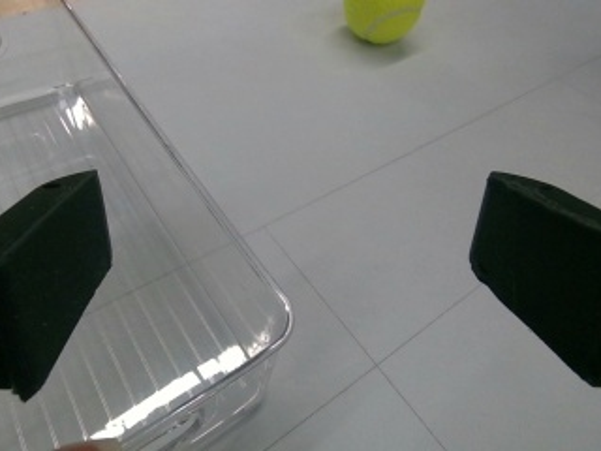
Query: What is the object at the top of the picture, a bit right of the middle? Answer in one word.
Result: Ball
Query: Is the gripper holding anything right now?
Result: No, the gripper's jaws are open with nothing between them.
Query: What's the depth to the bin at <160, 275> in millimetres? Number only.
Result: 198
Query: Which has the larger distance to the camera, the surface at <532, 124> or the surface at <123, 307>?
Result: surface at <532, 124>
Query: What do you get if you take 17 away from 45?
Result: It's 28
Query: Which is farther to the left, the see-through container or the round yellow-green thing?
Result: The see-through container is to the left of the round yellow-green thing.
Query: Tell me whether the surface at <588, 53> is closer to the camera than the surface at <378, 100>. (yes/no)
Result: No.
